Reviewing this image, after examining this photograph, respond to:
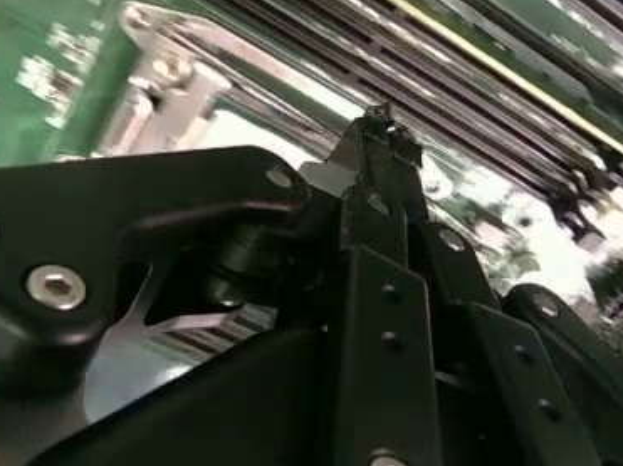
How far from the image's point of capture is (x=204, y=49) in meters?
0.17

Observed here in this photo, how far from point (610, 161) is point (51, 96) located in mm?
154

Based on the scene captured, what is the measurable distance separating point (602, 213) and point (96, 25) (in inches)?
5.66

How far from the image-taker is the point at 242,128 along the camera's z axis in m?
0.18

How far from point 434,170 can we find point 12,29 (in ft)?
0.40

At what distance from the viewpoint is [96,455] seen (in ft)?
0.20

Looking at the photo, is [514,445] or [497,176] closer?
[514,445]

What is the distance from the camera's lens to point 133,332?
0.10 metres

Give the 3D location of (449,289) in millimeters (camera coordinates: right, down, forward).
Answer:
(23, 9, 109)

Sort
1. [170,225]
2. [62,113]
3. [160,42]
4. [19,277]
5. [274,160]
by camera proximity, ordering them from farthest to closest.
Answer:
[62,113], [160,42], [274,160], [170,225], [19,277]

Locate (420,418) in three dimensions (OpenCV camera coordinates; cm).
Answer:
(1.2, 2.0, 7.4)

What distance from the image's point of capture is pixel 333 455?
0.07 meters

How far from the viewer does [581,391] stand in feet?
0.34

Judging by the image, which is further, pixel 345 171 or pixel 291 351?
pixel 345 171

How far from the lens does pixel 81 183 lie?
88 mm

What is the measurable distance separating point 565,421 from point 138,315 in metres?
0.06

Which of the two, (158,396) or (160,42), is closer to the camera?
(158,396)

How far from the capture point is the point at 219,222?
0.10 metres

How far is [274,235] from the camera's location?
0.351ft

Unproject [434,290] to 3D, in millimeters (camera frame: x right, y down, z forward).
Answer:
(20, 10, 111)

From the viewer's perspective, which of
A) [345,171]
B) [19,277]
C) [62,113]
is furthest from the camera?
[62,113]
